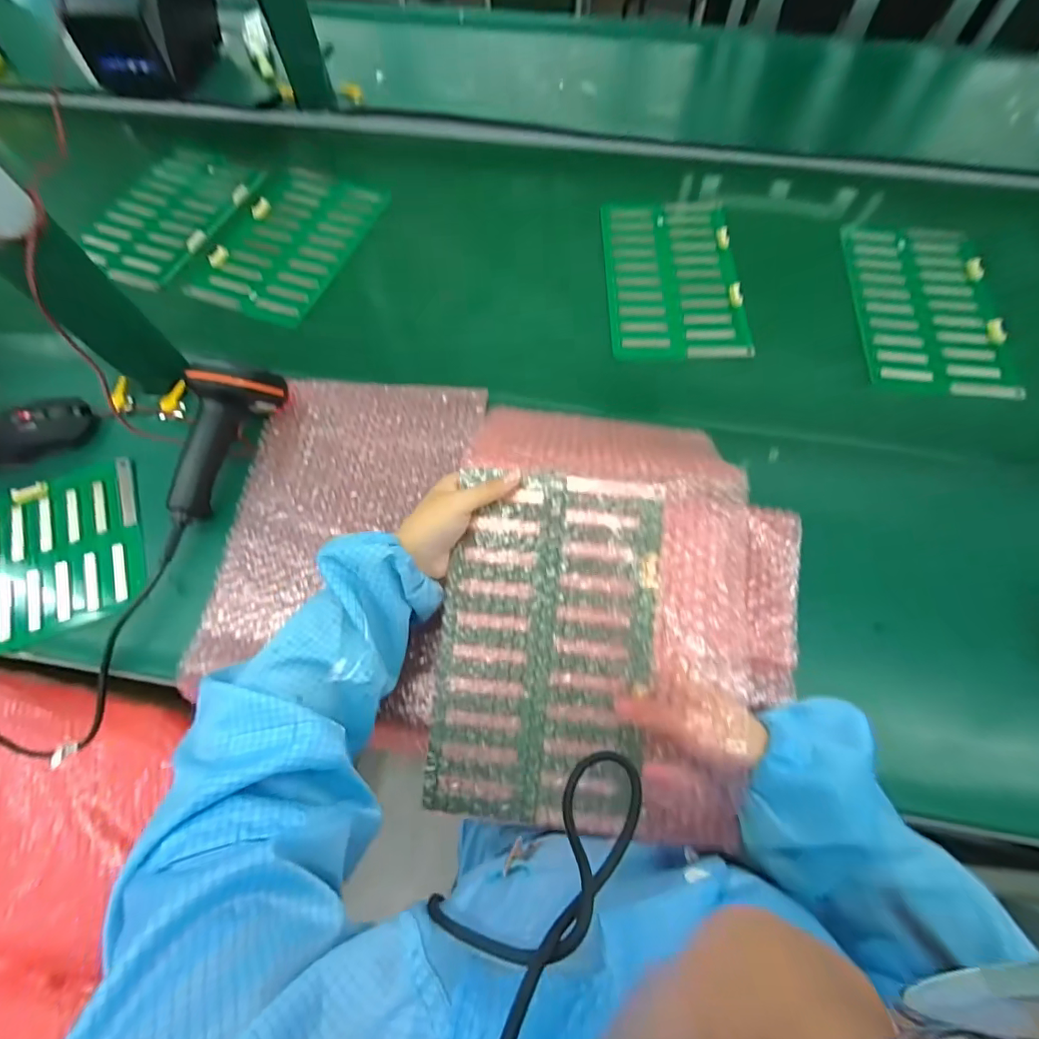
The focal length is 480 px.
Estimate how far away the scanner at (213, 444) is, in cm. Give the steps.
Opposite edges: (222, 367), (202, 520)
Actual size ≈ 15.8 cm
Size in pixels = sqrt((222 - 202)^2 + (520 - 367)^2) = 154 px
Distance from the camera = focal length * actual size / size in pixels = 480 * 15.8 / 154 = 49.2 cm
